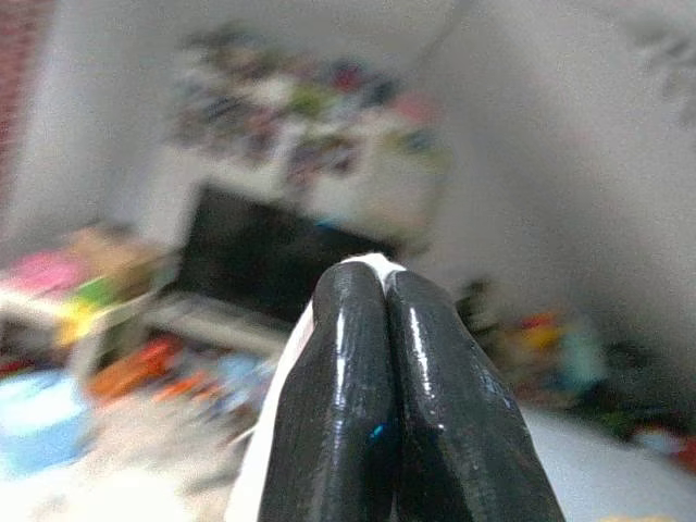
the point at (424, 305) to the point at (325, 287) dist (inches) = 0.8
the point at (325, 287) camera range (inches) = 3.3
lens-to-point at (448, 299) distance (inches) = 3.3
the point at (426, 333) camera distance (inches) = 2.7
depth at the point at (424, 305) (inches) = 3.0
estimated depth of the point at (418, 343) (inches) = 2.7
